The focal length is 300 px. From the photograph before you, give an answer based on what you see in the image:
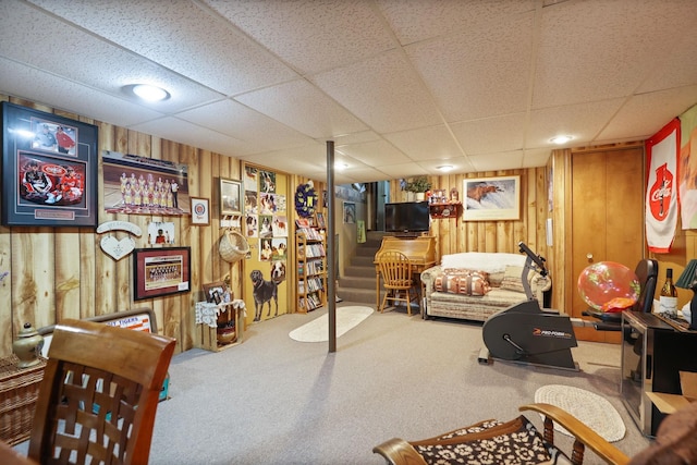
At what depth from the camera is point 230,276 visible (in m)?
3.89

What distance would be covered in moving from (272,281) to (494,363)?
3102 mm

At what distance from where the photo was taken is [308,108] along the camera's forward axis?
241 centimetres

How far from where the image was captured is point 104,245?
8.77 ft

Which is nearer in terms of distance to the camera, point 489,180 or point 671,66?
point 671,66

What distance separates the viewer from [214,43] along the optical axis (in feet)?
5.16

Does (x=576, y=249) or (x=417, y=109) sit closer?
(x=417, y=109)

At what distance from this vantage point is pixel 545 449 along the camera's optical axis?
125cm

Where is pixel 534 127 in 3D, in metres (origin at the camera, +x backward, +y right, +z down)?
(-2.90, 1.77, -1.00)

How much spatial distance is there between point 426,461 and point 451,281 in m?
3.34

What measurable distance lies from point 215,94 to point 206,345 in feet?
8.51

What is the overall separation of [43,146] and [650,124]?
5.11 meters

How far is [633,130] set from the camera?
295 centimetres

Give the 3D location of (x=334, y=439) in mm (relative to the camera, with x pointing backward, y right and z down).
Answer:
(-1869, -84, 1271)

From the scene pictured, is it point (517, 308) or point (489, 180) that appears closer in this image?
point (517, 308)

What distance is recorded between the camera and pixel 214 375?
274cm

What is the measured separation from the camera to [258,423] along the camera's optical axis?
2.04m

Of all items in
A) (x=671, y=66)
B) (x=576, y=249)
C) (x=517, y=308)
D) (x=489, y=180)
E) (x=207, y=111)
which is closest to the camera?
(x=671, y=66)

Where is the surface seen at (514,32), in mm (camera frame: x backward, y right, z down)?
(-1504, 821, -991)

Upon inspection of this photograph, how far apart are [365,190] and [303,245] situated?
3.74m

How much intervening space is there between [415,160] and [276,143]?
1927mm

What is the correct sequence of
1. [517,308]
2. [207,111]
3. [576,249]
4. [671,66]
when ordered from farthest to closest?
[576,249]
[517,308]
[207,111]
[671,66]

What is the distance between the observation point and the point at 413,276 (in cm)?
518
